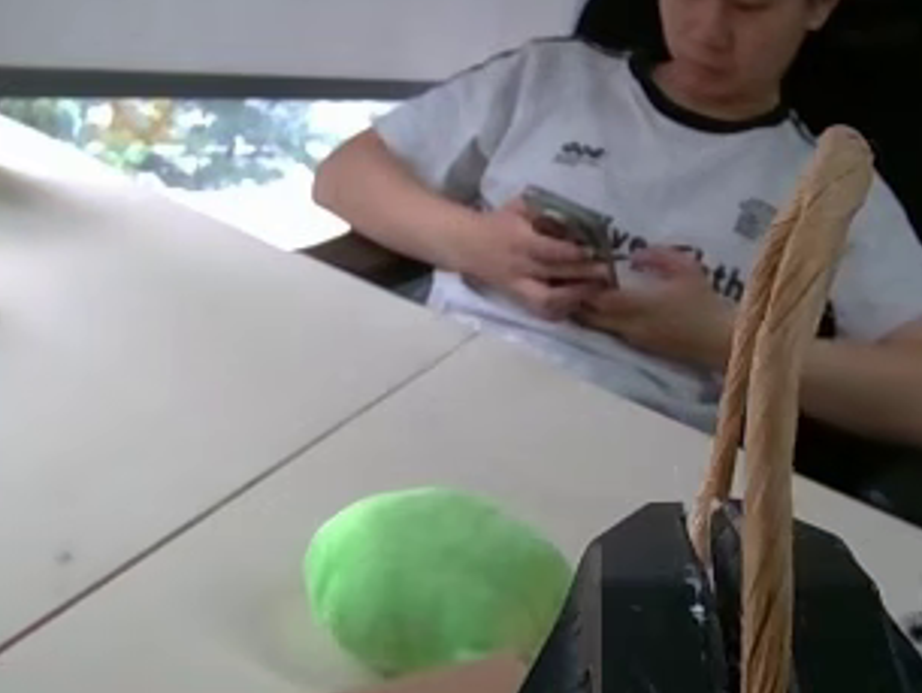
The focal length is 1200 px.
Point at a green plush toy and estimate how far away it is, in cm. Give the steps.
Position in the image: (427, 579)
Edges: (311, 594), (562, 559)
Size in pixels = √((562 − 311)² + (594 − 559)²) = 253 px
True size ≈ 8.8 cm
Distance = focal length × true size ÷ size in pixels = 1200 × 8.8 ÷ 253 = 41.7 cm
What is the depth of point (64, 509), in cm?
42.6
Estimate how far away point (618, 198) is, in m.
1.131
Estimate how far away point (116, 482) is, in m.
0.453
